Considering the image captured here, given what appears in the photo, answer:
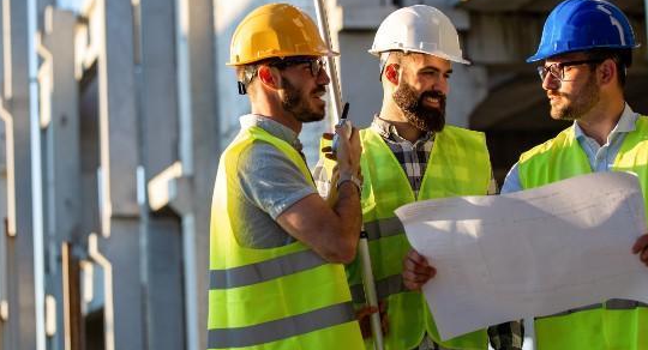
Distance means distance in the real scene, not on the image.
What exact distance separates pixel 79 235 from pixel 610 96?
111 feet

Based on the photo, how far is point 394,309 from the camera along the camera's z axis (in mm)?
8311

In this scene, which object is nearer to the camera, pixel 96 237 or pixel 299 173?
pixel 299 173

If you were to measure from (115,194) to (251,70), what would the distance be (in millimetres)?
21123

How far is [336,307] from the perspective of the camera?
24.6 feet

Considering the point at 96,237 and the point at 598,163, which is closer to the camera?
the point at 598,163

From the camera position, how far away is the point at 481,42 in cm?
1915

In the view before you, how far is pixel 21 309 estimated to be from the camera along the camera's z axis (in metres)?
37.3

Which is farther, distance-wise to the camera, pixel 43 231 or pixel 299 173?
pixel 43 231

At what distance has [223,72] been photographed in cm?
2437

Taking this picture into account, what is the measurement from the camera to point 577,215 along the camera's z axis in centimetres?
751

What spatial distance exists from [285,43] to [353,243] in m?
0.87

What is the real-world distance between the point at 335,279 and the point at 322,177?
1.11 meters

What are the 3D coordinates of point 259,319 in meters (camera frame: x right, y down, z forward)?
(-0.19, 0.44, 7.49)

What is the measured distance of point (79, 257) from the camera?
3909 centimetres

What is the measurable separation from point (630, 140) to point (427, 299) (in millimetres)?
818

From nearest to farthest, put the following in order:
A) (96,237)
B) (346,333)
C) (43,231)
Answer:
(346,333)
(96,237)
(43,231)

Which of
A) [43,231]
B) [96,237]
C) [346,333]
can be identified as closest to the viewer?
[346,333]

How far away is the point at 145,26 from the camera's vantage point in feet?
90.7

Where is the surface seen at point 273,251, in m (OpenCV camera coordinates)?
(-0.15, 0.23, 7.52)

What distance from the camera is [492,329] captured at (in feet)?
28.2

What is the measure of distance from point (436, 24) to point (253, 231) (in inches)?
54.1

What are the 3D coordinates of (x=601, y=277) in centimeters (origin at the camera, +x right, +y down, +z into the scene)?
(84, 31, 749)
